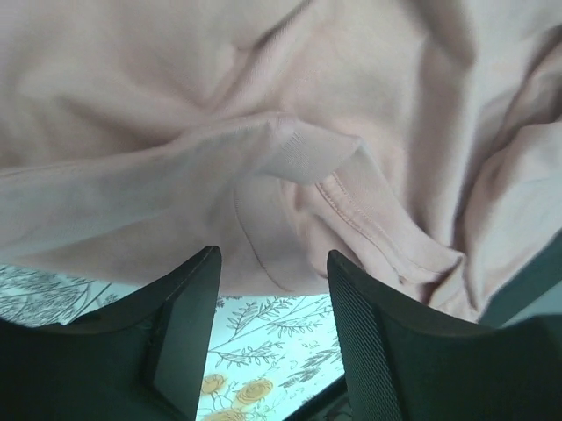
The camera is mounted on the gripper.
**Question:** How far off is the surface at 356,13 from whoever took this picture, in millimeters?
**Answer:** roughly 121 millimeters

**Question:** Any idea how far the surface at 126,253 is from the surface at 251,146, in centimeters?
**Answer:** roughly 7.3 centimeters

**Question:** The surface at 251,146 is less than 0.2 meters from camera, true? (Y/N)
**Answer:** Y

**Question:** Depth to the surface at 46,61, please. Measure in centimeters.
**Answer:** roughly 10.3 centimeters

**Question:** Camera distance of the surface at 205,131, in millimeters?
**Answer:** roughly 116 millimeters

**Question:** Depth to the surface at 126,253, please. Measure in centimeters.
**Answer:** roughly 14.7 centimeters

